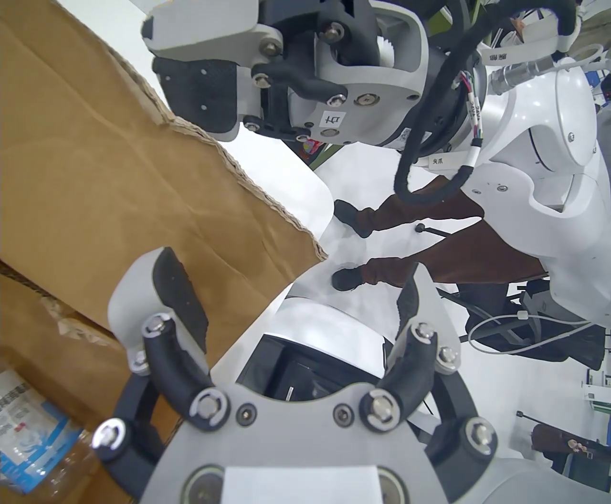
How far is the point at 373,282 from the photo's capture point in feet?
3.656

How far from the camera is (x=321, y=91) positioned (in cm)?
9.5

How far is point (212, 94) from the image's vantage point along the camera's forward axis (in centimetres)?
11.2

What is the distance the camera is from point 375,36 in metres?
0.084

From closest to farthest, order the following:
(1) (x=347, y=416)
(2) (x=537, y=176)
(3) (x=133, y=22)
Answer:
(1) (x=347, y=416) < (2) (x=537, y=176) < (3) (x=133, y=22)

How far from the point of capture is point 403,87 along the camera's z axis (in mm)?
94

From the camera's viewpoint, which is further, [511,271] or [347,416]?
[511,271]

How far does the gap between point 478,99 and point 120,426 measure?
0.193 m

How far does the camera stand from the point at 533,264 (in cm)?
52.3

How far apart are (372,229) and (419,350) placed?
3.789 feet

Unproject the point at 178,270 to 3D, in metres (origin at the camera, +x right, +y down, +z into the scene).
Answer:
(-0.054, 0.007, 0.102)

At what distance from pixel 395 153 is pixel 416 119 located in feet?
5.264

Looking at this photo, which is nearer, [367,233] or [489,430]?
[489,430]

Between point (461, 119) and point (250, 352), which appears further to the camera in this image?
point (250, 352)

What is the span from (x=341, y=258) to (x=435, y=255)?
49.9cm

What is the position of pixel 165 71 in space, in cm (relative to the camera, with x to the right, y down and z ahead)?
(-5.9, -8.1, 9.6)

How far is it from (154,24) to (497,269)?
0.811m

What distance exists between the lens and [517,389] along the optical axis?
1897mm

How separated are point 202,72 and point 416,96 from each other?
9.8cm

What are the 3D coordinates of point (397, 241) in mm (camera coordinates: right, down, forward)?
(620, -81, 1415)

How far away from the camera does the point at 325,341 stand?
69.6 cm

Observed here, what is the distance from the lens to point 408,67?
0.316ft

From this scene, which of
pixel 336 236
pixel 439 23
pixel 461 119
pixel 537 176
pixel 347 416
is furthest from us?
pixel 336 236
